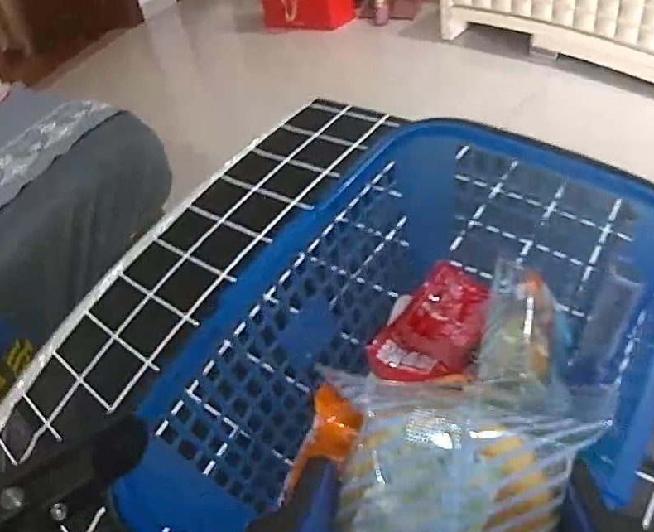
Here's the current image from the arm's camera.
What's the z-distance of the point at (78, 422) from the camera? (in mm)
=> 348 mm
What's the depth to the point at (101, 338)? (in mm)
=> 398 mm
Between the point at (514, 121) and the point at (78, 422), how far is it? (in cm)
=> 120.3 cm
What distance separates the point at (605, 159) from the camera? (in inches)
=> 41.9 in
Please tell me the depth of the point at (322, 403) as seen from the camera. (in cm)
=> 23.7 cm
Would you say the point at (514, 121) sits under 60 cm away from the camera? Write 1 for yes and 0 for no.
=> 0
